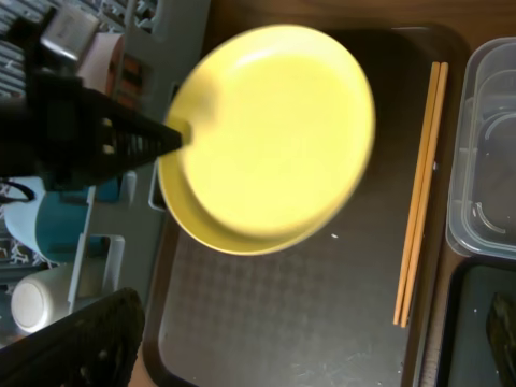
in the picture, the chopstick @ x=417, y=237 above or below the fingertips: above
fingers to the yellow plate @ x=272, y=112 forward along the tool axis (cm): 23.1
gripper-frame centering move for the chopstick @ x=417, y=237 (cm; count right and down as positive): [9.2, 9.0]
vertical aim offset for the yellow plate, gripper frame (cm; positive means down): -0.9
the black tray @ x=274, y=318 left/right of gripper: left
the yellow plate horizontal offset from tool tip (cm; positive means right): -3.5
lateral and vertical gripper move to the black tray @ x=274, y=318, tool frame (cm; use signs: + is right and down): [-3.7, 18.6]
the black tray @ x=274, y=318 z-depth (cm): 34.5
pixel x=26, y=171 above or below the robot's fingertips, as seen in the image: above
